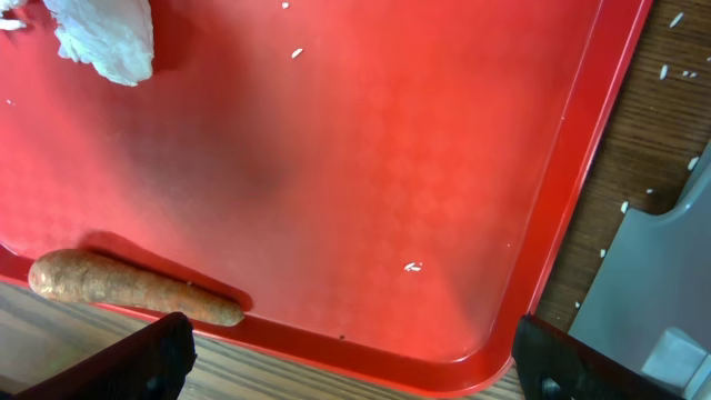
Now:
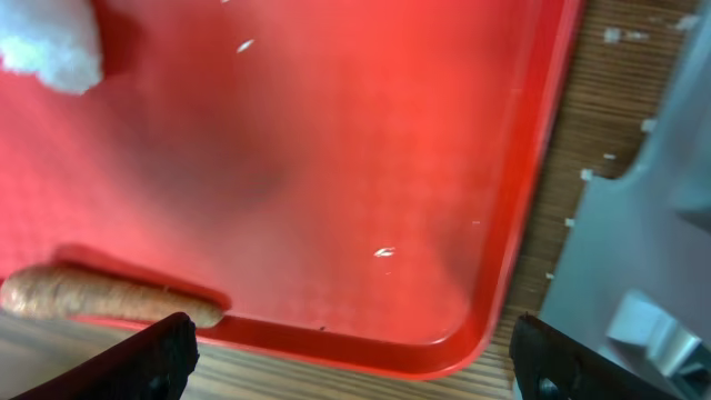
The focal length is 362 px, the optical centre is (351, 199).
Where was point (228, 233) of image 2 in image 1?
[258, 235]
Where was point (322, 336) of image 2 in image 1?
[341, 345]
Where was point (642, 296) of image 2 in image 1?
[682, 334]
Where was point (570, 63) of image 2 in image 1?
[619, 96]
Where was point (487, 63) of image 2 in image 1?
[536, 90]
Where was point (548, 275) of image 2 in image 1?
[577, 304]
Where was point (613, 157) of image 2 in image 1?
[652, 191]
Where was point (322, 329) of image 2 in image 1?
[341, 338]
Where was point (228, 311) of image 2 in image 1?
[249, 312]
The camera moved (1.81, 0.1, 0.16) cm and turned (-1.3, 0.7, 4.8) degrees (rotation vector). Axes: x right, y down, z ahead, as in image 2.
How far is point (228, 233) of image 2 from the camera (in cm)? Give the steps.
In image 1: (258, 235)
Lens distortion: small
Without the rotation = (258, 235) rotated by (1.3, -0.7, -4.8) degrees = (256, 235)
Shift in x = 256 - 228 = 28 px
Pixels from centre = 256 - 351 = -95 px
Depth = (focal length · move right - pixels from centre · move ahead) / shift = (362 · 1.81 - (-95) · 0.16) / 28 = (655.22 - (-15.2)) / 28 = 670.42 / 28 = 23.9 cm
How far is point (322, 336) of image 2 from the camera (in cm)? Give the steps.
In image 1: (341, 345)
Lens distortion: small
Without the rotation = (341, 345) rotated by (1.3, -0.7, -4.8) degrees = (348, 336)
Shift in x = 348 - 322 = 26 px
Pixels from centre = 348 - 351 = -3 px
Depth = (focal length · move right - pixels from centre · move ahead) / shift = (362 · 1.81 - (-3) · 0.16) / 26 = (655.22 - (-0.48)) / 26 = 655.7 / 26 = 25.2 cm
